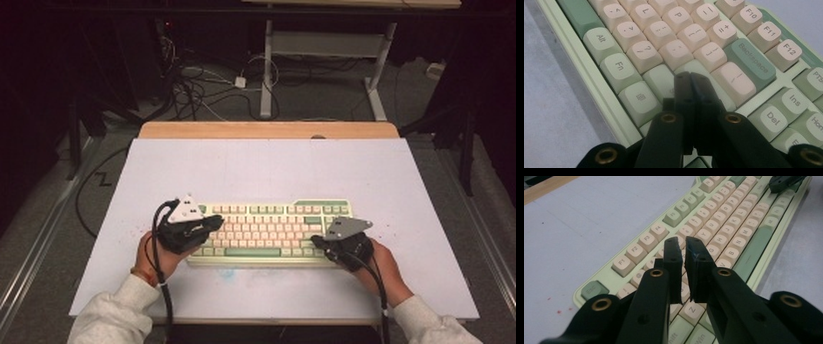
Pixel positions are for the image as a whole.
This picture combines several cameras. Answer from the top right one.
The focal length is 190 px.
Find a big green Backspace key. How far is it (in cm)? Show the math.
Pixel: (750, 64)
Opposite edges: (733, 43), (768, 83)
Size in pixels = sqrt((768 - 733)^2 + (83 - 43)^2) = 53 px
Physical size: about 3.5 cm
Depth = focal length * physical size / size in pixels = 190 * 3.5 / 53 = 12.5 cm
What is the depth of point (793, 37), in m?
0.146
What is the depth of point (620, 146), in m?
0.063
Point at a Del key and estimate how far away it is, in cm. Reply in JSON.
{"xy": [772, 119], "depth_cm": 11.0}
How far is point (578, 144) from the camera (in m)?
0.114
